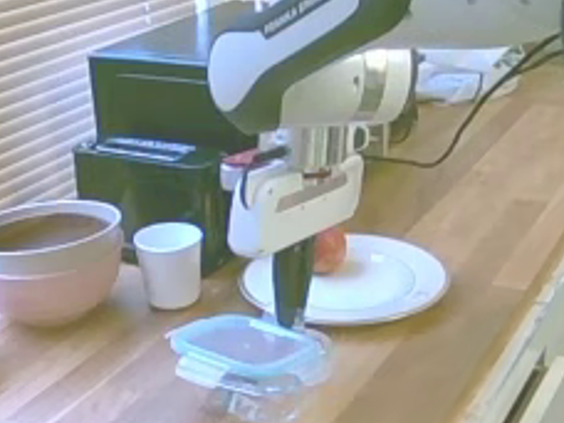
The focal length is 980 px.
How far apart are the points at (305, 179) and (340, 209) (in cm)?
8.9
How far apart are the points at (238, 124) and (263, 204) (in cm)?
10.7
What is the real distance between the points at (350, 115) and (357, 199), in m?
0.225
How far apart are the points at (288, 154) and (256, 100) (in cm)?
15.1
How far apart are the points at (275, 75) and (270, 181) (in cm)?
16.4
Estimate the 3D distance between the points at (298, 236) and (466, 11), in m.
0.367
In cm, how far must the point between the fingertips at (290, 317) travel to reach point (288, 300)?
2.6
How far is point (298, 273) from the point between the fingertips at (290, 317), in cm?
5.8
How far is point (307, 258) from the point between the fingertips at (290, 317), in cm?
6.8
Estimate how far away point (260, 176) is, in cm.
89.5
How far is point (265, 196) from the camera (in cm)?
88.9
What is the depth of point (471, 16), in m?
0.616
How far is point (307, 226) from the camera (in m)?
0.963
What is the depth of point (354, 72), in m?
0.794
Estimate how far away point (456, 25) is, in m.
0.628
